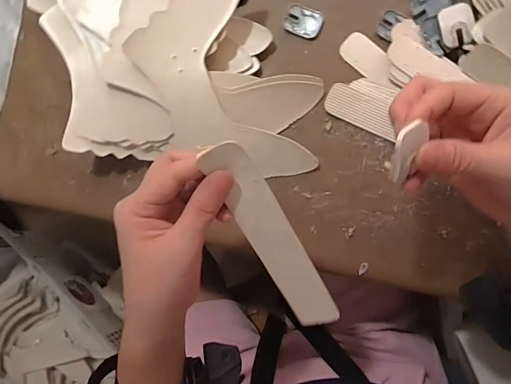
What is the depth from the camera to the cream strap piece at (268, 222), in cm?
29.7
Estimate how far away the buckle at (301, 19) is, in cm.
43.3
